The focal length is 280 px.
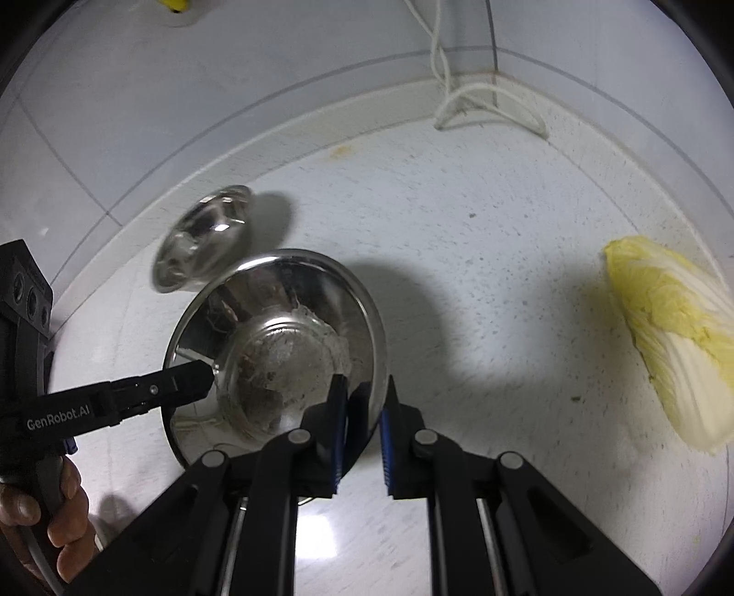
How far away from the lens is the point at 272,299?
155 mm

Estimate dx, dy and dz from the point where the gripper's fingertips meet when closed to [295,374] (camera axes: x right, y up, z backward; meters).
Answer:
(-0.037, 0.003, -0.013)

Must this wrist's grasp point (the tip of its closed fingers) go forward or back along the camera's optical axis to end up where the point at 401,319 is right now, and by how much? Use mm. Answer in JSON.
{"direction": "forward", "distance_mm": 40}

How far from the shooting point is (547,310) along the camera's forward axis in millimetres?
146

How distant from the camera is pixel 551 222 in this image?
173mm

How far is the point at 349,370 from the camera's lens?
0.425ft

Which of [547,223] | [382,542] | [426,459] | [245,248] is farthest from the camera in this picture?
[245,248]

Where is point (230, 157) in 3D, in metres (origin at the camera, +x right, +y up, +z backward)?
(-0.161, 0.184, -0.278)

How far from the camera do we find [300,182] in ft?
0.898

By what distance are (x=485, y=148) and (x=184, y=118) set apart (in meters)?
0.336

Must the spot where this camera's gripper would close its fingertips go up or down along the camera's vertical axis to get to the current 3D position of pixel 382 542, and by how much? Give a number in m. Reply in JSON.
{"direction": "down", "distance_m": 0.085}

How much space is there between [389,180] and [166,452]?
303mm

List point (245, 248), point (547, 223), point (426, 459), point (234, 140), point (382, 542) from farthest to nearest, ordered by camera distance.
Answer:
point (234, 140)
point (245, 248)
point (547, 223)
point (382, 542)
point (426, 459)

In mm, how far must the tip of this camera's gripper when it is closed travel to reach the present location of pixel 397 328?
50

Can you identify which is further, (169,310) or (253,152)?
(253,152)

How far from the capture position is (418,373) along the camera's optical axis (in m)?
0.151

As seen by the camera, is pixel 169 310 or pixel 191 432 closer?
pixel 191 432

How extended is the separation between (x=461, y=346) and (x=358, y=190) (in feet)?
0.552

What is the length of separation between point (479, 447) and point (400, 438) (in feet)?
0.240

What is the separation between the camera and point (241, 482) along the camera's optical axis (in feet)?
0.200

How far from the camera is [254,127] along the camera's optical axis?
0.861ft

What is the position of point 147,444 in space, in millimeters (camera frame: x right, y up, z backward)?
(-190, -118, -172)

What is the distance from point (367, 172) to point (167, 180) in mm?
267

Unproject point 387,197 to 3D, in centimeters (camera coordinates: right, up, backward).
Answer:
(2.0, 9.6, -22.6)

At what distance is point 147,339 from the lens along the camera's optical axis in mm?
231

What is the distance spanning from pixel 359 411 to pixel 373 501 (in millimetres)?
69

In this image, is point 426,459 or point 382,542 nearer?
point 426,459
